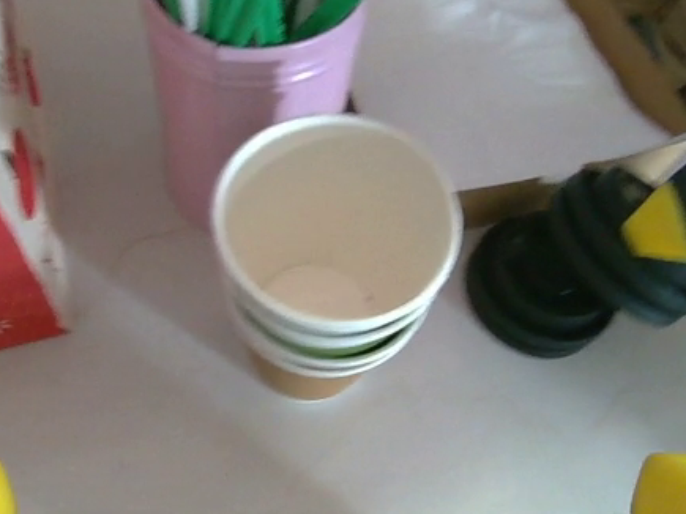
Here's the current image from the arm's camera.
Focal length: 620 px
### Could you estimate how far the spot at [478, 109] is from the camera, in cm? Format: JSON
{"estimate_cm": 42}

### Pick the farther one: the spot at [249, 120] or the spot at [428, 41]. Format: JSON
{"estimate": "spot at [428, 41]"}

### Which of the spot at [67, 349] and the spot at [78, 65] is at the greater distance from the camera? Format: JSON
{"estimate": "spot at [78, 65]"}

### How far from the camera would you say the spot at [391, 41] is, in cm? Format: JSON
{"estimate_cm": 44}

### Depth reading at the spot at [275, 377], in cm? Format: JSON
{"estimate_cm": 30}

